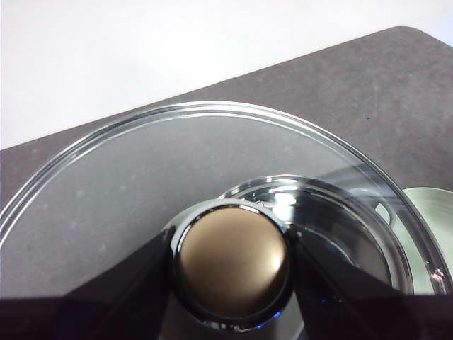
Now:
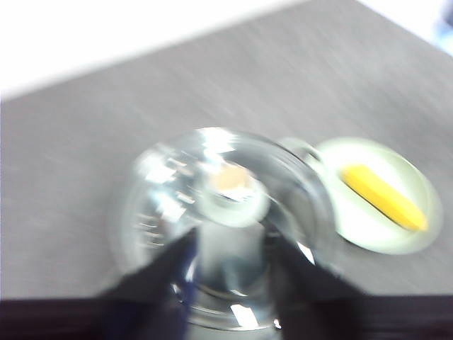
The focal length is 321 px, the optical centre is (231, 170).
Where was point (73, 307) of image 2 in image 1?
on the gripper
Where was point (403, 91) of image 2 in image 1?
out of view
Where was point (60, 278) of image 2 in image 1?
hidden
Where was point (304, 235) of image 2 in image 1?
hidden
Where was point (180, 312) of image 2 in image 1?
on the gripper
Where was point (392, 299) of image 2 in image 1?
on the gripper
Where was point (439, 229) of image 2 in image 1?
out of view
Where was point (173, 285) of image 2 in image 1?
on the gripper
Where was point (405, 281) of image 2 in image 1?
out of view
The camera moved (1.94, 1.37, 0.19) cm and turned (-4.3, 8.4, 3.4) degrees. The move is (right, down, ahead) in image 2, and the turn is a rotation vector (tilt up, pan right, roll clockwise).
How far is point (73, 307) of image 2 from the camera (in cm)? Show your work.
Match in image 1: it moves with the camera, so can't triangulate
Depth: about 5.6 cm
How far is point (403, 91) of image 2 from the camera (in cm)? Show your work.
Match in image 1: out of view, so can't triangulate
Depth: about 68.8 cm
